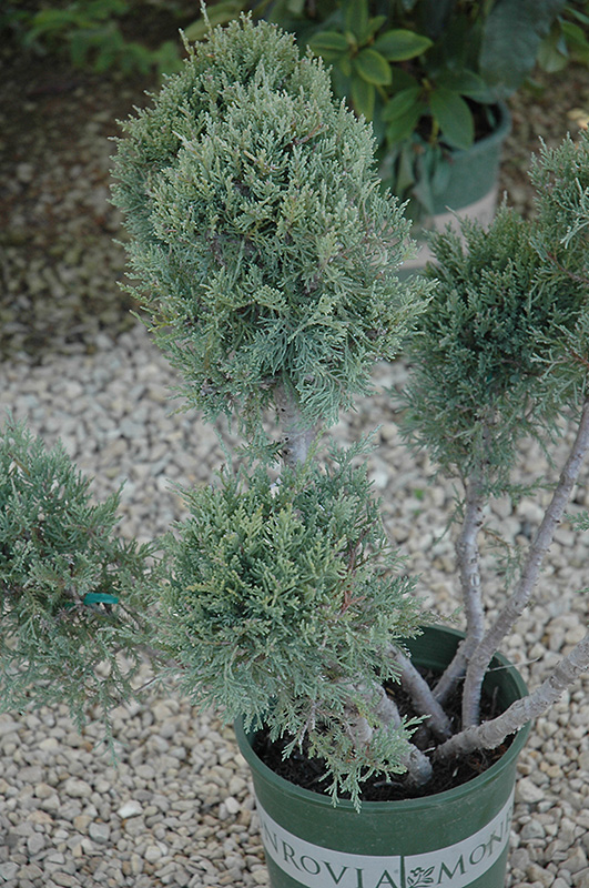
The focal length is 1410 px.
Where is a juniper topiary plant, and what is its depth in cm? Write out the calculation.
Location: (292, 345)
Edge pixels: (236, 23), (336, 789)
Apparent size = √((336 - 236)² + (789 - 23)²) = 772 px
True size ≈ 62.9 cm
Depth = focal length · true size / apparent size = 1410 · 62.9 / 772 = 114.9 cm
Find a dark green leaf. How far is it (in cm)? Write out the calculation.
Location: (453, 117)
Edge pixels: (437, 87), (468, 147)
Apparent size = √((468 - 437)² + (147 - 87)²) = 68 px
True size ≈ 10.1 cm
Depth = focal length · true size / apparent size = 1410 · 10.1 / 68 = 209.4 cm
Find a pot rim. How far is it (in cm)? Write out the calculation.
Location: (397, 803)
Edge pixels: (268, 780), (528, 732)
Apparent size = √((528 - 268)² + (780 - 732)²) = 264 px
True size ≈ 24.4 cm
Depth = focal length · true size / apparent size = 1410 · 24.4 / 264 = 130.3 cm
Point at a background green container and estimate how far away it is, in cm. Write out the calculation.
Location: (474, 169)
Edge pixels: (443, 212), (510, 117)
Apparent size = √((510 - 443)² + (212 - 117)²) = 116 px
True size ≈ 19.6 cm
Depth = focal length · true size / apparent size = 1410 · 19.6 / 116 = 238.2 cm
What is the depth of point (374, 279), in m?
1.151
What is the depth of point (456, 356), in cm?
132.3
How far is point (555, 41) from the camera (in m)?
2.068
